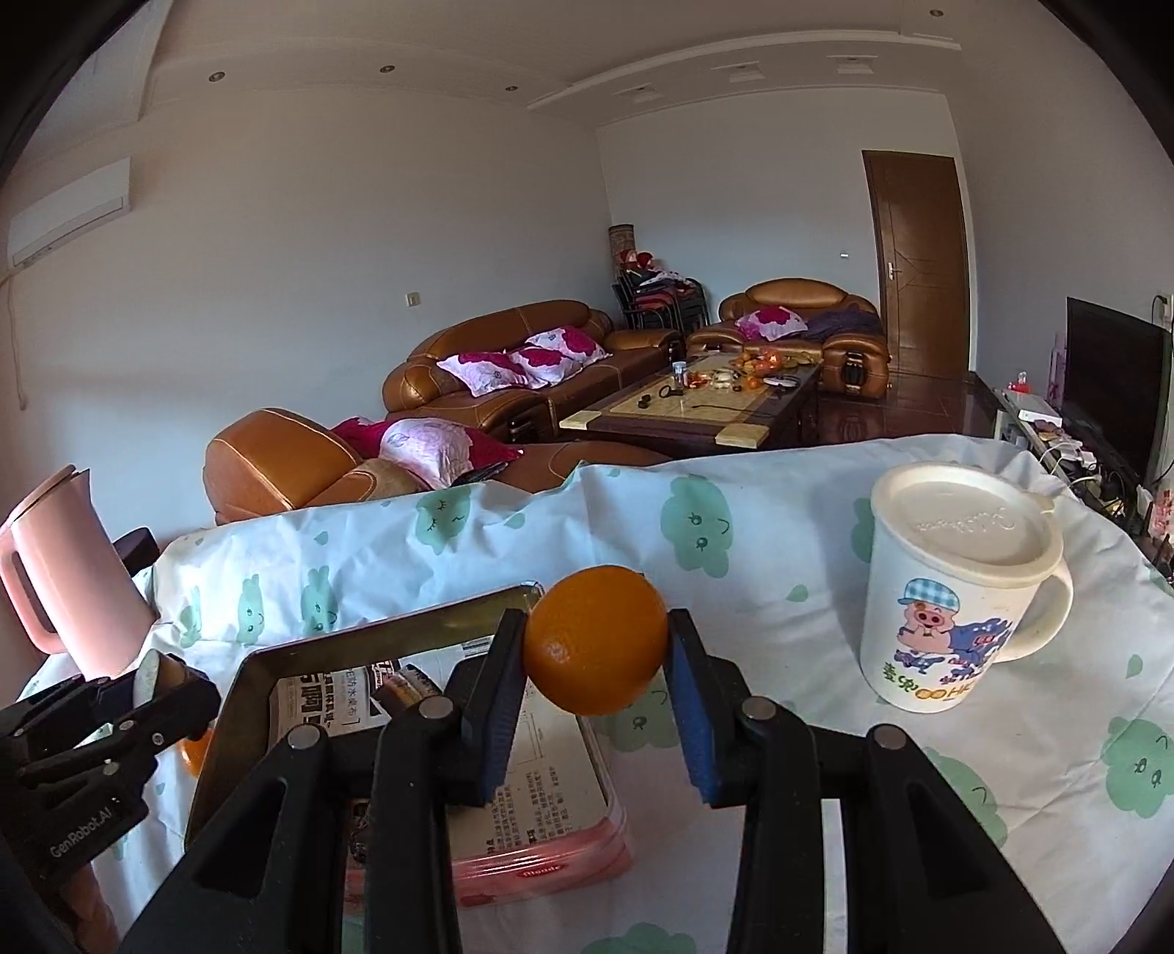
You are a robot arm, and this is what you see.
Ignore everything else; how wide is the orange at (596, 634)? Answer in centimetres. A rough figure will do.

Something like 3 centimetres.

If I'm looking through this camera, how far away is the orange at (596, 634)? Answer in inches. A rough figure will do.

Approximately 4 inches.

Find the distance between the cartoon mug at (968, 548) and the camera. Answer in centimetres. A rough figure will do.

13 centimetres, roughly.

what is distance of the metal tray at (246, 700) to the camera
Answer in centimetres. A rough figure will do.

About 19 centimetres.

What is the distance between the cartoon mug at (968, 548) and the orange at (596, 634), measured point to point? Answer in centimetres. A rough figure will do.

Around 15 centimetres, point to point.

